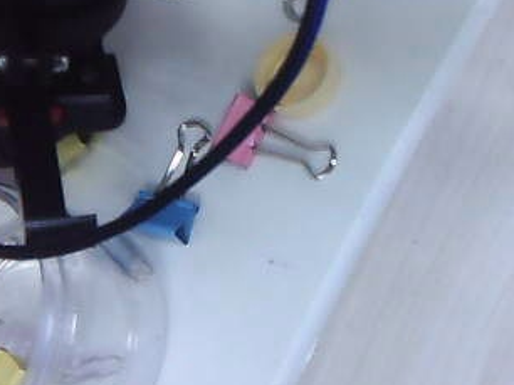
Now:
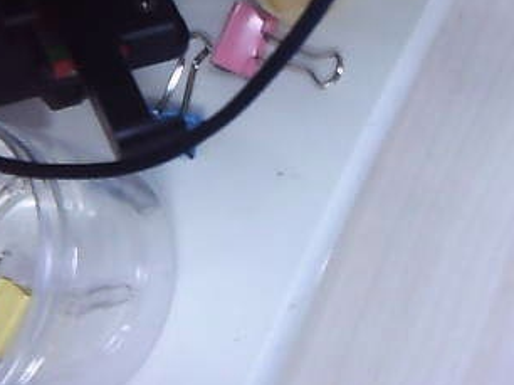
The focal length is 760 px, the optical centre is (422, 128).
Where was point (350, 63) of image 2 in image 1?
[343, 155]
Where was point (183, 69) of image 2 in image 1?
[183, 155]
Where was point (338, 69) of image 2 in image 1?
[332, 161]
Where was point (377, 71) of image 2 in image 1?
[369, 163]
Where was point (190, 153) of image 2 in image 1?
[183, 238]
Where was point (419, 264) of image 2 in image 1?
[403, 350]
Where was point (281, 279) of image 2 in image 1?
[268, 365]
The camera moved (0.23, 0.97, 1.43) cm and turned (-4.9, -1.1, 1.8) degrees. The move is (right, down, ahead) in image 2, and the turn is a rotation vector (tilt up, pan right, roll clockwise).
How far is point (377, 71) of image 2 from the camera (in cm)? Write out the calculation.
Same point in image 1: (369, 163)
Lens distortion: small
Corrected for the turn = (369, 163) rotated by (4.9, 1.1, -1.8) degrees = (384, 99)
Parallax in y = 99 - 71 = 28 px
Pixels from centre = 99 - 128 = -29 px
Depth = (focal length * move down - pixels from centre * move ahead) / parallax = (760 * 0.97 - (-29) * 1.43) / 28 = (737.2 - (-41.47)) / 28 = 778.67 / 28 = 27.8 cm
